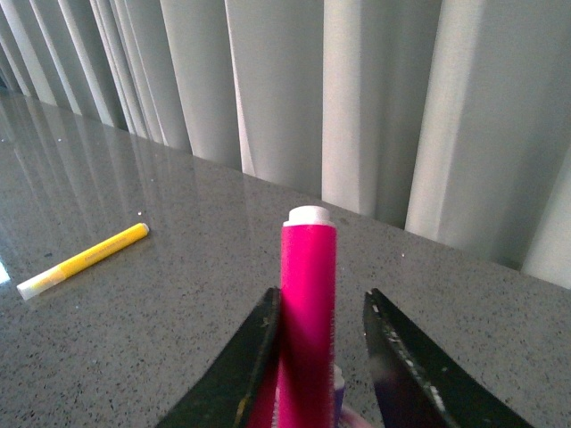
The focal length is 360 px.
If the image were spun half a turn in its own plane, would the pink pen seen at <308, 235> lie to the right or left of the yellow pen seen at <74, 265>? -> Left
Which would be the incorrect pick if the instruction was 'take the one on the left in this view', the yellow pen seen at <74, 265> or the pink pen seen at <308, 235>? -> The pink pen
